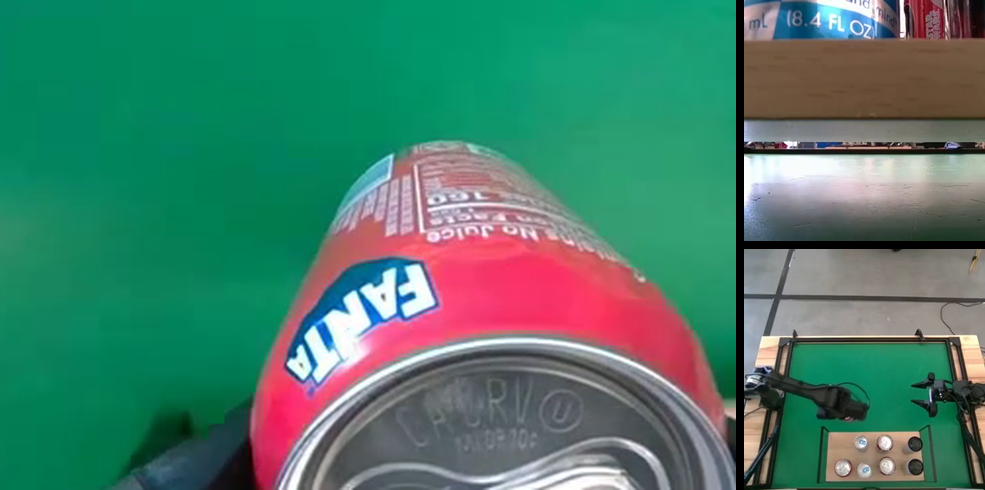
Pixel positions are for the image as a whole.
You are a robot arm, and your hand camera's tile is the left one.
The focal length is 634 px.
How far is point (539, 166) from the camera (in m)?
0.242
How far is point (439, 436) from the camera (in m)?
0.075
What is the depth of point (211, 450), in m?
0.081
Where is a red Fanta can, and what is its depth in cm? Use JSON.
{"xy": [490, 446], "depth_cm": 7.6}
